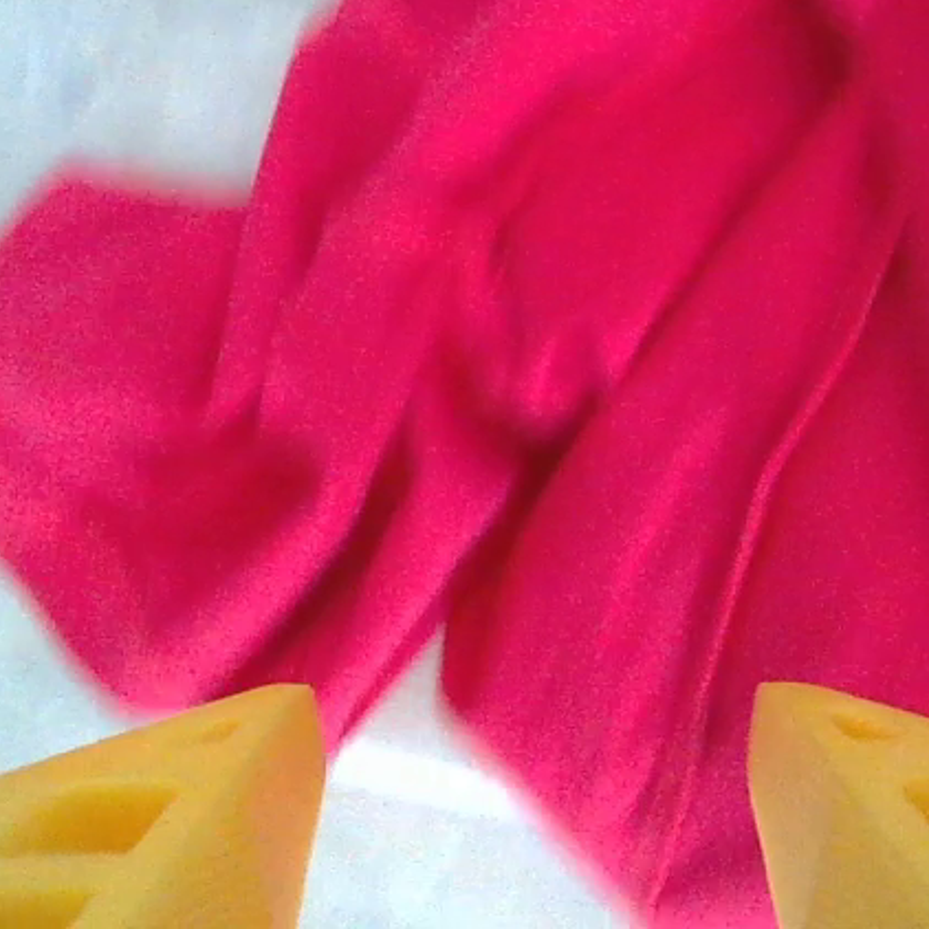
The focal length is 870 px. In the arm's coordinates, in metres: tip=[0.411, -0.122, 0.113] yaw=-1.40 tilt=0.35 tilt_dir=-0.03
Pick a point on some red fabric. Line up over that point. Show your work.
Red fabric: pixel (720, 296)
Where the gripper would land: (503, 538)
Gap right in the image ≈ 0.043 m
Gap up in the image ≈ 0.046 m
Image right, in the arm's axes = (cos(yaw), sin(yaw)) = (cos(-1.40), sin(-1.40)) = (0.170, -0.985)
Image up, in the arm's axes = (-sin(yaw), cos(yaw)) = (0.985, 0.170)
Move = gap right × image right + gap up × image up = 0.043 × (0.170, -0.985) + 0.046 × (0.985, 0.170) = (0.053, -0.035) m
Target = tip + move = (0.411, -0.122) + (0.053, -0.035) = (0.464, -0.157) m
Distance to move = √(0.053² + (-0.035)²) = 0.064 m
Lined up before the move (within 0.02 m)? 0.064 ≥ 0.02, so no
